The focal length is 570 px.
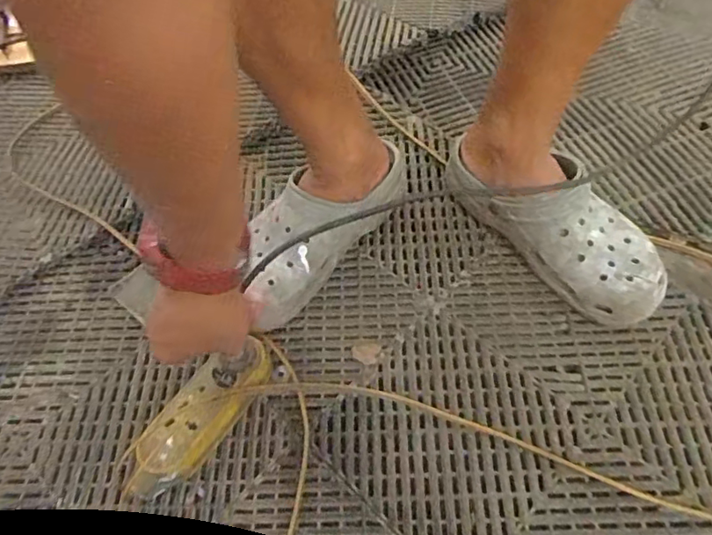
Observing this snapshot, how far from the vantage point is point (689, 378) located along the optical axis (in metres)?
0.57

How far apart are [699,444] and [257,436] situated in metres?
0.42

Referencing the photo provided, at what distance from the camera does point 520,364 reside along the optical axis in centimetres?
58.7

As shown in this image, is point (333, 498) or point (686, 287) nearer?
point (333, 498)

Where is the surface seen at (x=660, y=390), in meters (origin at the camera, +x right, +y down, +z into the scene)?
(0.302, 0.122, 0.562)

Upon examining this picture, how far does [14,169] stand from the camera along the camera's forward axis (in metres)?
0.77

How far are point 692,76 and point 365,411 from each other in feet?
2.23

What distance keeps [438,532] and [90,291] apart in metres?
0.46

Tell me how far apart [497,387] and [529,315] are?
9.8 cm

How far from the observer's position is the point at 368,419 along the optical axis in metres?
0.57

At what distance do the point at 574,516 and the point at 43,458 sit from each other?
50.3cm

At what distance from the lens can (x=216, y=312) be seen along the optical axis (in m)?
0.49

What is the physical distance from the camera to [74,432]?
1.866 ft

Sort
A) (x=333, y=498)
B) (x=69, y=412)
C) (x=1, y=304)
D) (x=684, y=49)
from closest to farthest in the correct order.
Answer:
(x=333, y=498)
(x=69, y=412)
(x=1, y=304)
(x=684, y=49)

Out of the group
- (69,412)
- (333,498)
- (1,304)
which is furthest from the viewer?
(1,304)

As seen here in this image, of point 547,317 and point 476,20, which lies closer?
point 547,317

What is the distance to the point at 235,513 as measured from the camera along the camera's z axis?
0.53 m

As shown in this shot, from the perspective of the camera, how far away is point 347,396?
58.0cm

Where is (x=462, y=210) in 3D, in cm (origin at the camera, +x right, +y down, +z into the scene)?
(13.3, -7.0, 70.4)

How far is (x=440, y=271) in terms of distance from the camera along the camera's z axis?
2.162 feet

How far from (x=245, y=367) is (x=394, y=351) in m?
0.16

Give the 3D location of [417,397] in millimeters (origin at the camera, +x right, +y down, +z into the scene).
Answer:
(62, 132, 575)

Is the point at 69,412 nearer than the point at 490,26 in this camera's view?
Yes
